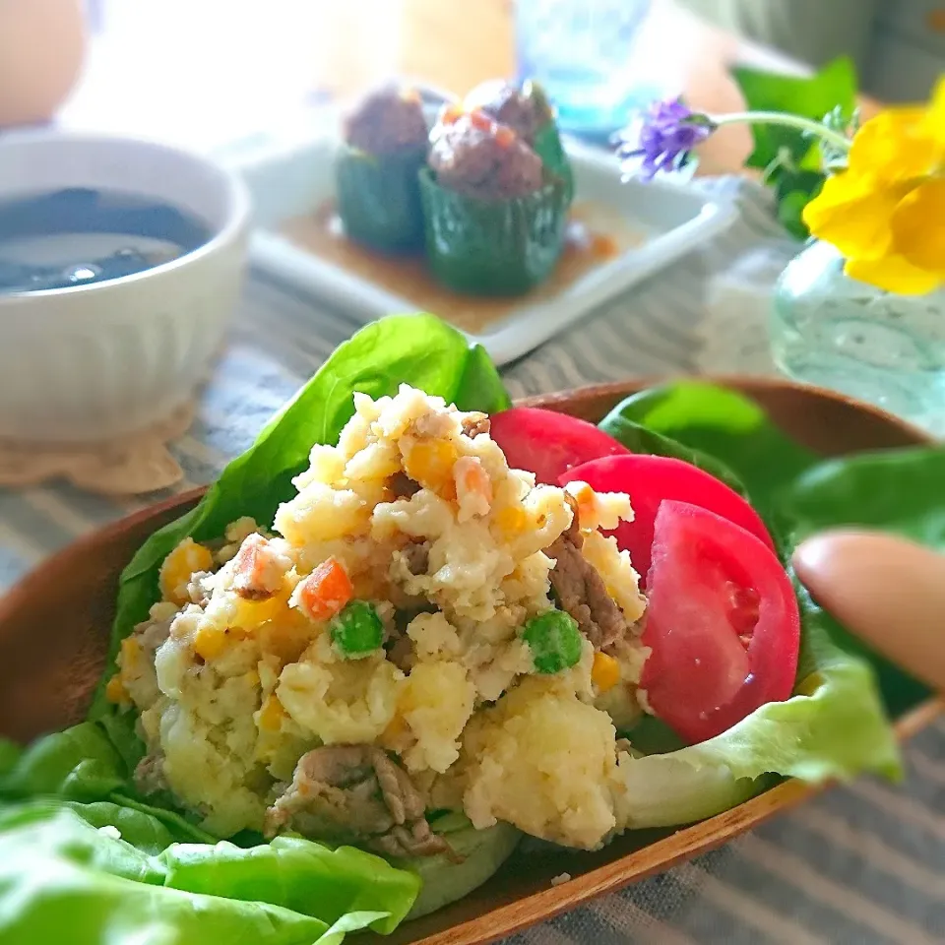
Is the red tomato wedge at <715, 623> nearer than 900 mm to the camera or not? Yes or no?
Yes.

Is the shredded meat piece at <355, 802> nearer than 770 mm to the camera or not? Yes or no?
Yes.

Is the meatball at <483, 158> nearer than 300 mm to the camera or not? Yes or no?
No.

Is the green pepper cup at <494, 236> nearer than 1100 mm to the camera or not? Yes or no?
Yes.

